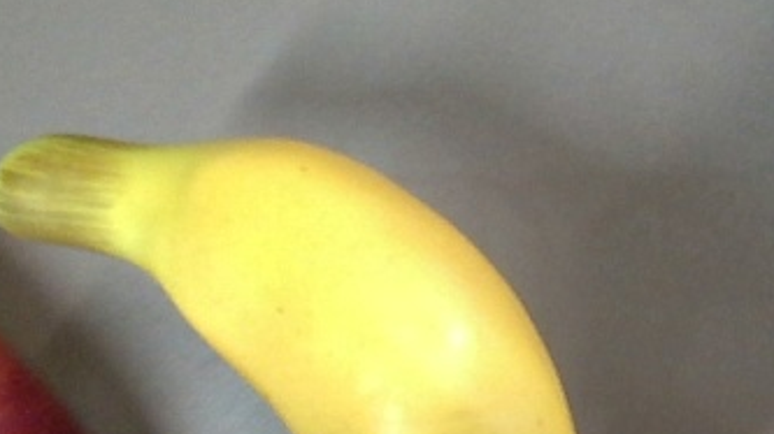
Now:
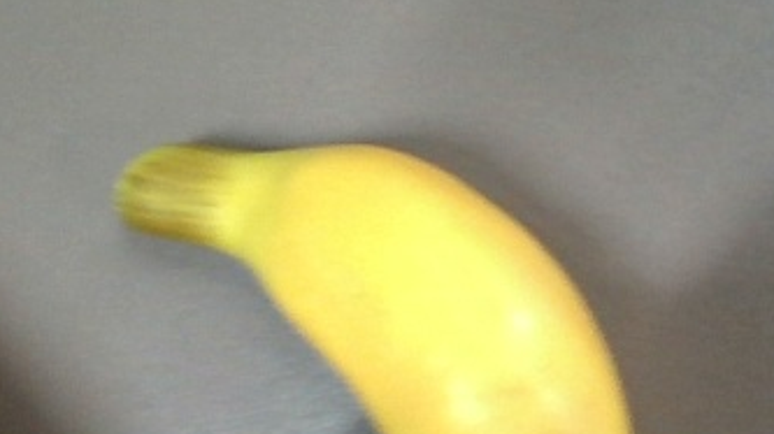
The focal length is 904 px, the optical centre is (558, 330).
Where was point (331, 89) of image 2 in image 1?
[291, 57]
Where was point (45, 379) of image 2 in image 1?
[77, 302]
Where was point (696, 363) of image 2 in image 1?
[596, 271]
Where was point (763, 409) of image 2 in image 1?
[651, 306]
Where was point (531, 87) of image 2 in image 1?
[455, 51]
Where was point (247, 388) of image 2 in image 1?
hidden
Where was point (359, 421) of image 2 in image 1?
hidden
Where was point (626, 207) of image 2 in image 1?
[536, 148]
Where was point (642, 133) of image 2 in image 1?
[547, 87]
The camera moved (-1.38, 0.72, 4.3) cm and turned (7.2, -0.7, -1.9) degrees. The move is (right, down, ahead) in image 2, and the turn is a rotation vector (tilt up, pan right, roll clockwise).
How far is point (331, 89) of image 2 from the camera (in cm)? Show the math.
In image 1: (291, 57)
Lens distortion: small
With the camera's turn undone = (291, 57) rotated by (-7.2, 0.7, 1.9) degrees = (318, 170)
Parallax in y = 170 - 89 = 81 px
Pixels from centre = 170 - 330 = -160 px
Depth = (focal length * move down - pixels from centre * move ahead) / parallax = (904 * 0.72 - (-160) * 4.3) / 81 = (650.88 - (-688)) / 81 = 1338.88 / 81 = 16.5 cm
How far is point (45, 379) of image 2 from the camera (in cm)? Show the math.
In image 1: (77, 302)
Lens distortion: small
With the camera's turn undone = (77, 302) rotated by (-7.2, 0.7, 1.9) degrees = (89, 400)
Parallax in x = 89 - 45 = 44 px
Pixels from centre = 89 - 558 = -469 px
Depth = (focal length * move right - pixels from centre * move ahead) / parallax = (904 * (-1.38) - (-469) * 4.3) / 44 = (-1247.52 - (-2016.7)) / 44 = 769.18 / 44 = 17.5 cm
